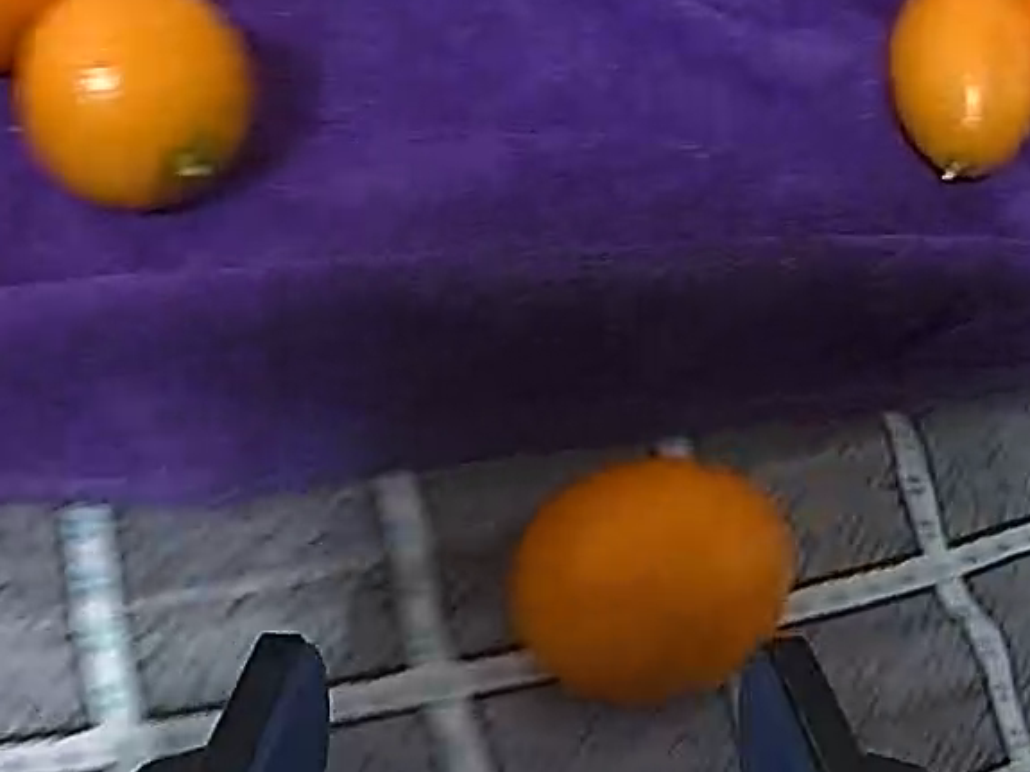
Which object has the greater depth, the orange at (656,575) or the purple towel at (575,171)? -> The purple towel
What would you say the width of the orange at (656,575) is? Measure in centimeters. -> 3.8 cm
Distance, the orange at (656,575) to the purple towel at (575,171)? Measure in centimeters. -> 7.6 cm
